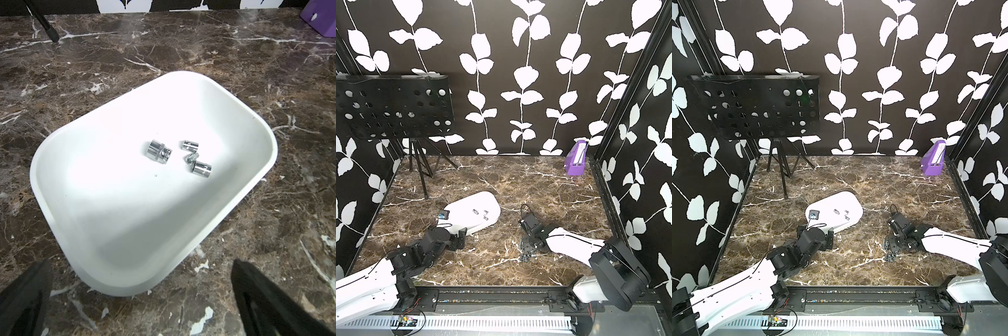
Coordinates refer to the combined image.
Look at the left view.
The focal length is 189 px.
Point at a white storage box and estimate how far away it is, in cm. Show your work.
Pixel: (113, 209)
Edges: (62, 251), (225, 89)
Size in pixels = sqrt((225 - 62)^2 + (251 - 89)^2) = 230 px
Real size: about 24.2 cm
Depth = focal length * real size / size in pixels = 189 * 24.2 / 230 = 19.9 cm
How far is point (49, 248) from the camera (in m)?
0.200
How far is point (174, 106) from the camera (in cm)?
28.5
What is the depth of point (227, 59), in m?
0.391
